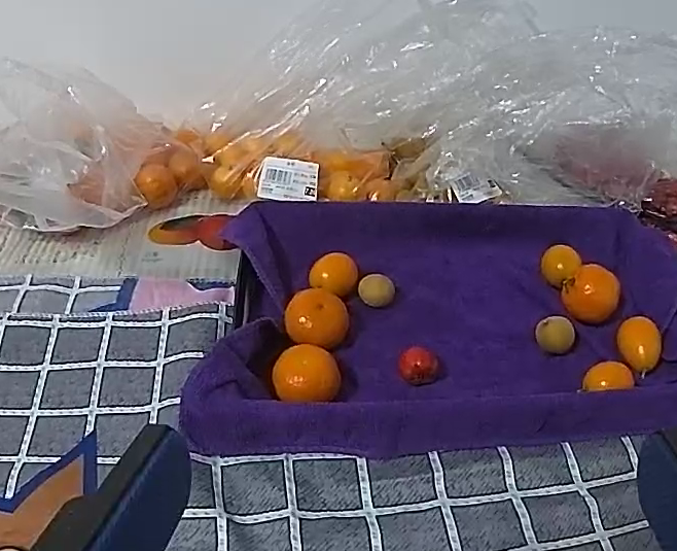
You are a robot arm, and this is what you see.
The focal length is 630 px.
What's the camera's distance to the purple towel at pixel 477,423 in cm? Tell me briefly.
Answer: About 34.9 centimeters from the camera.
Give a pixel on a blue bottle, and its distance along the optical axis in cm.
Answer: This image doesn't seem to have a blue bottle in it.
